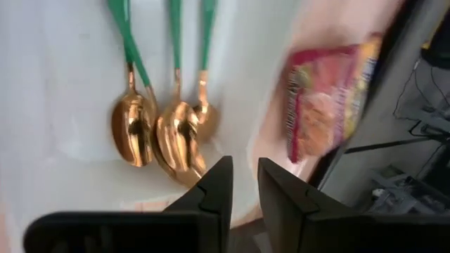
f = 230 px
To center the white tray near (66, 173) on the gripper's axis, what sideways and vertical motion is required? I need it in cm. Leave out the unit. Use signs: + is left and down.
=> [12.1, 2.9]
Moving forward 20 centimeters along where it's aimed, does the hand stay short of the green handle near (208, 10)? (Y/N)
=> N
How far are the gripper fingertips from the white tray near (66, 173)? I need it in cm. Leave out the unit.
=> 13.0
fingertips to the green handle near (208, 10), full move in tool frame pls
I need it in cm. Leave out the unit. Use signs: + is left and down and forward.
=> [2.3, -7.6, 8.3]
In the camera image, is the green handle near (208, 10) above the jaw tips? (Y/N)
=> Y
